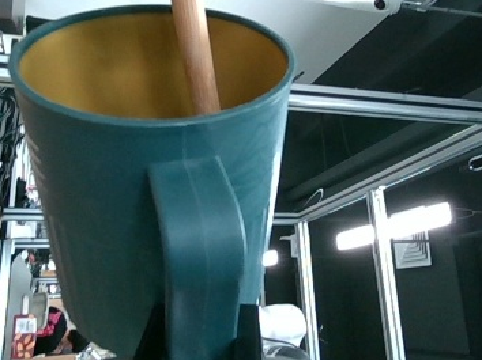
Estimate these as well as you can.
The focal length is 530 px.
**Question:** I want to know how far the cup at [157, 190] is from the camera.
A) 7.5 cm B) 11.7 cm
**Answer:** B

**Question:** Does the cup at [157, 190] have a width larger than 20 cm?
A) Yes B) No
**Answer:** B

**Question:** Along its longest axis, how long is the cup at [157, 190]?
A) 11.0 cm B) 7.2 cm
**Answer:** A

